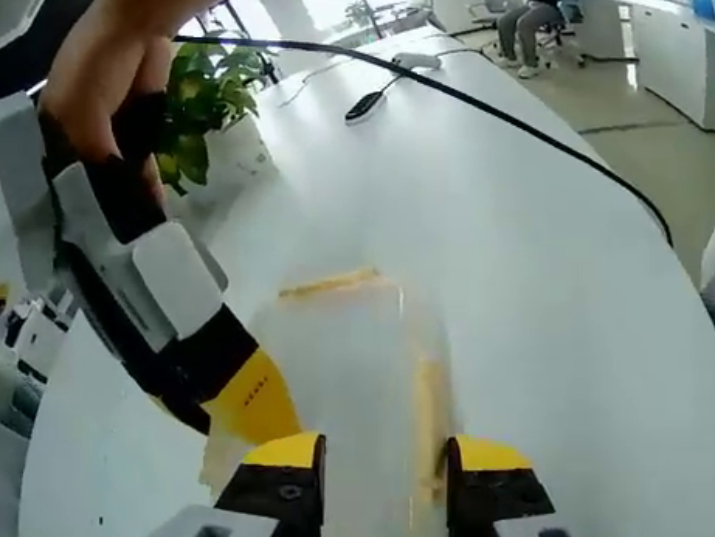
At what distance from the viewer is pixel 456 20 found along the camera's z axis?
9.916ft

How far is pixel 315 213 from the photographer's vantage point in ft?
1.285

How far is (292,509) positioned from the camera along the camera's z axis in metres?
0.061

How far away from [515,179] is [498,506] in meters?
0.298

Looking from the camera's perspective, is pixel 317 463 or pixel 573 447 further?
pixel 573 447

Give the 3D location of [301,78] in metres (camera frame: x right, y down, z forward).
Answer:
(-0.283, -0.906, 1.365)

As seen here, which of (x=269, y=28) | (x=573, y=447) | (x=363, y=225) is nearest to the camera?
(x=573, y=447)

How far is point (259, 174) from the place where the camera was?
0.563m

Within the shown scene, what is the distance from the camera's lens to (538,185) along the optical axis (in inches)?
10.57

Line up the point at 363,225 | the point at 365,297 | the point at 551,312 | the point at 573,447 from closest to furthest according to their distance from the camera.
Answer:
the point at 573,447
the point at 551,312
the point at 365,297
the point at 363,225

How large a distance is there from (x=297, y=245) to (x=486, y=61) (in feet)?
1.983

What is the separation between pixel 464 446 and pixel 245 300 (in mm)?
290

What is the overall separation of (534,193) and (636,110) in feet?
7.297

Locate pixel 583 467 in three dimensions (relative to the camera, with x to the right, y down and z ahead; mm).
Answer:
(117, 104, 117)

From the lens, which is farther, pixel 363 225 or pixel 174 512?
pixel 363 225

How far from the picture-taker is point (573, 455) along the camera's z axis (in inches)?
4.92

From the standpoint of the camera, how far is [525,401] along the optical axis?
15.9cm

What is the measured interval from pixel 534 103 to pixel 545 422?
427mm

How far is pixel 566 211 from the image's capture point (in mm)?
234

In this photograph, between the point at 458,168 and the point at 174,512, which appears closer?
the point at 174,512

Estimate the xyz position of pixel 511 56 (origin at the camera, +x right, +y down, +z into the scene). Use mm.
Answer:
(1264, -1860, 2168)

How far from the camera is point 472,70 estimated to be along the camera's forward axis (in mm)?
561

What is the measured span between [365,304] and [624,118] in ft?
7.225
